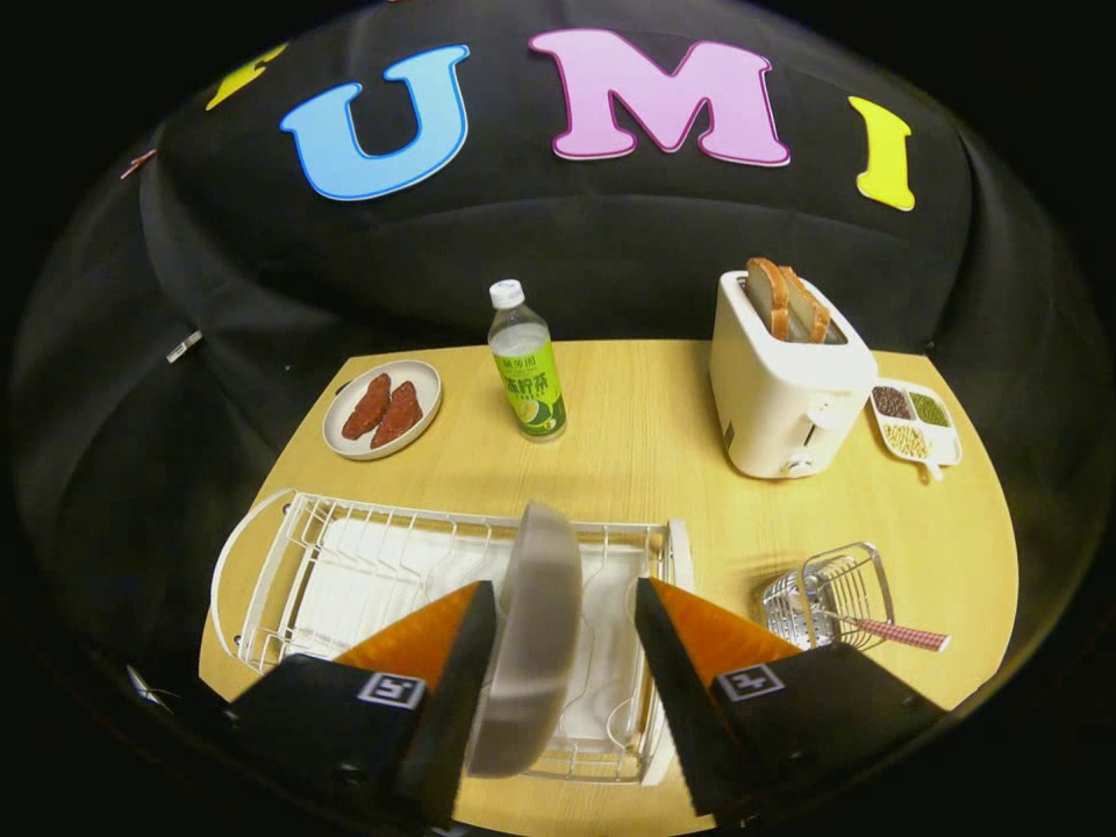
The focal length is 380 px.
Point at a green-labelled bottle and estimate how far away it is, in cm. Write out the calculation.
Pixel: (527, 369)
Edges: (497, 370), (552, 350)
Apparent span = √((552 - 497)² + (370 - 350)²) = 59 px
Real span ≈ 5.7 cm
Distance = focal length × real span / apparent span = 380 × 5.7 / 59 = 36.7 cm
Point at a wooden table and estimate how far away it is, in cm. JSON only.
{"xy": [648, 464], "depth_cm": 41.0}
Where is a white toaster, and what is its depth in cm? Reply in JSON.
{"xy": [786, 388], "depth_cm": 26.4}
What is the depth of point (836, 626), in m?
0.223
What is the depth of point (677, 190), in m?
0.400
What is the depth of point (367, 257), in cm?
49.1
